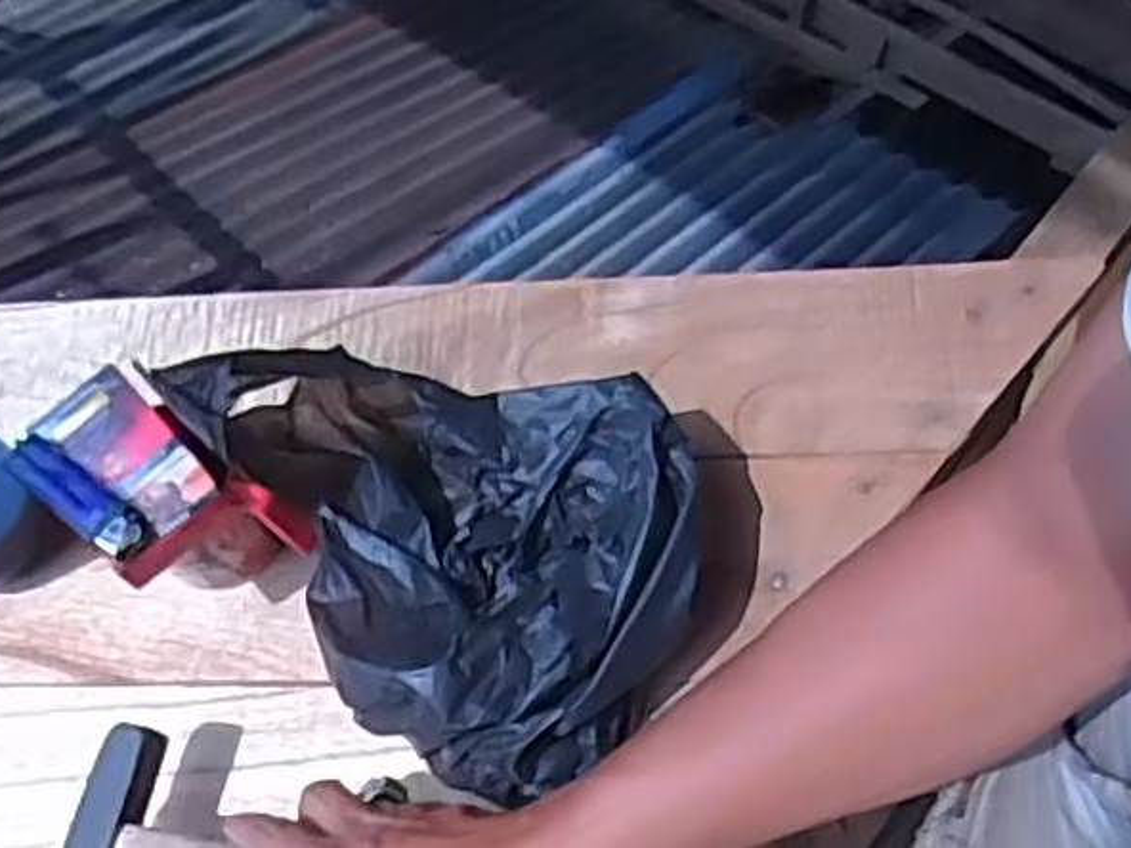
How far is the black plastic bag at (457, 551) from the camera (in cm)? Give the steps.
Edges: (179, 413), (674, 417)
Physical size ≈ 23.0 cm
Size in the image = √((674 - 179)² + (417 - 413)²) = 495 px
Focal length ≈ 1230 px
Depth = focal length × physical size / size in the image = 1230 × 23.0 / 495 = 57.2 cm
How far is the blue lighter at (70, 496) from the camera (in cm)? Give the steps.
Edges: (17, 442), (143, 544)
Physical size ≈ 7.3 cm
Size in the image = √((143 - 17)² + (544 - 442)²) = 162 px
Depth = focal length × physical size / size in the image = 1230 × 7.3 / 162 = 55.4 cm
